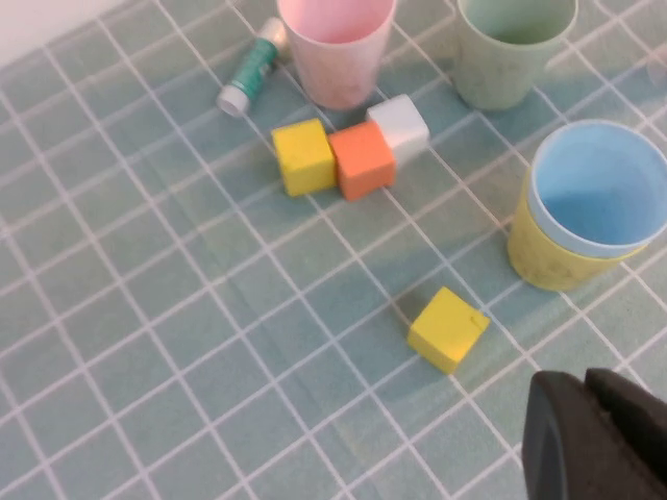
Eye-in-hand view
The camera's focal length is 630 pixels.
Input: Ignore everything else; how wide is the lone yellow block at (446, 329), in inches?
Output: I'd say 1.4in.
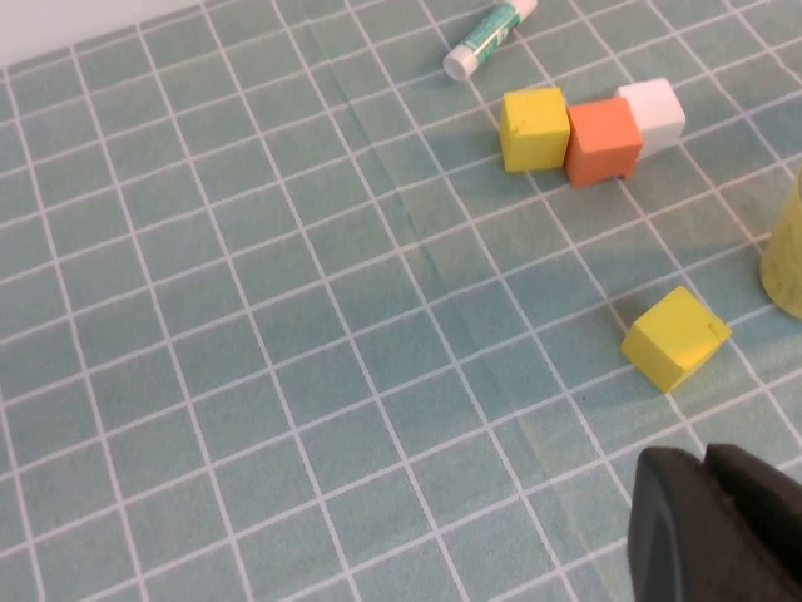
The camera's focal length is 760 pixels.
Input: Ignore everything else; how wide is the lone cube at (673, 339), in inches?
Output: I'd say 1.8in.
